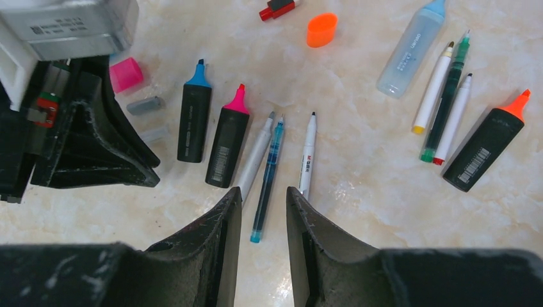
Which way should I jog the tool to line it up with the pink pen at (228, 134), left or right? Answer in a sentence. Horizontally, the pink pen at (228, 134) is offset from the gripper to the left.
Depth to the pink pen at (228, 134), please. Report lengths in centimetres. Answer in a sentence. The pink pen at (228, 134) is at a depth of 25.8 cm.
